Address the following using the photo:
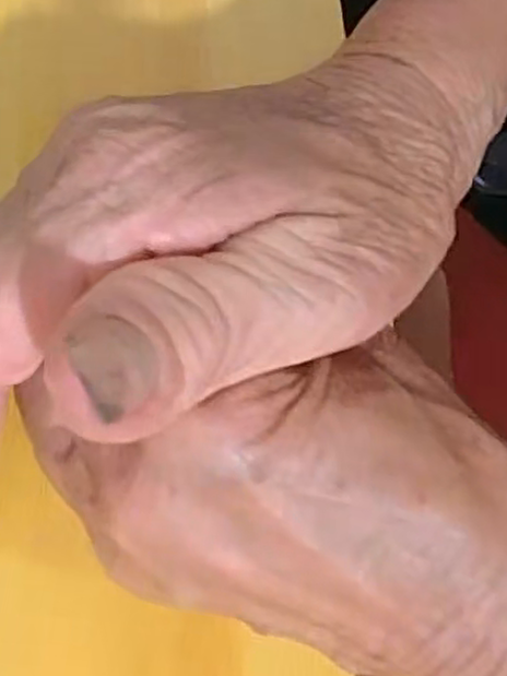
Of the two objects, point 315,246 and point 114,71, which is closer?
point 315,246

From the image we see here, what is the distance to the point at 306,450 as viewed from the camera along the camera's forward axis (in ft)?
0.46

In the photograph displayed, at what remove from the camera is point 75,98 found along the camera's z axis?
0.733 ft

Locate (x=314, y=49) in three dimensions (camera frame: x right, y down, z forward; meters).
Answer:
(0.020, -0.093, 0.235)

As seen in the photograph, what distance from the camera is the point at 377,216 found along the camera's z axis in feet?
0.46

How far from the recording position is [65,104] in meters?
0.22

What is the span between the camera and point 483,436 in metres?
0.16

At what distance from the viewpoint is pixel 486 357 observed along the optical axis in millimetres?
346

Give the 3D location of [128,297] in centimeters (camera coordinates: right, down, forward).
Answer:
(-1.9, -0.6, 11.2)

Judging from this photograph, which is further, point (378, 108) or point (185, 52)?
point (185, 52)

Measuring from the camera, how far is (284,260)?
125 mm

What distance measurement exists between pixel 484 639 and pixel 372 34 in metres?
0.12

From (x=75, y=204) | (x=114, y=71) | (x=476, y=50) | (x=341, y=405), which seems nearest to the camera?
(x=75, y=204)

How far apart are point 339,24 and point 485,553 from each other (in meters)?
0.16

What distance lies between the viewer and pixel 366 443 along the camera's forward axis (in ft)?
0.48

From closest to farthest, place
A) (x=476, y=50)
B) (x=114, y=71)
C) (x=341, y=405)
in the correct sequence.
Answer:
1. (x=341, y=405)
2. (x=476, y=50)
3. (x=114, y=71)

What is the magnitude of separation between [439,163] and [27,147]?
123 millimetres

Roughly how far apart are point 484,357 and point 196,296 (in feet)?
0.83

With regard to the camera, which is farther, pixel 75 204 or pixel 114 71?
pixel 114 71

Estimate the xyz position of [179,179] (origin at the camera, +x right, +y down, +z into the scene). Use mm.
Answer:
(-12, -26, 122)

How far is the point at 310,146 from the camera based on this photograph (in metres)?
0.13

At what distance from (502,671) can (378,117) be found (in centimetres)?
10.3

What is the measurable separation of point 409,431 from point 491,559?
26 millimetres
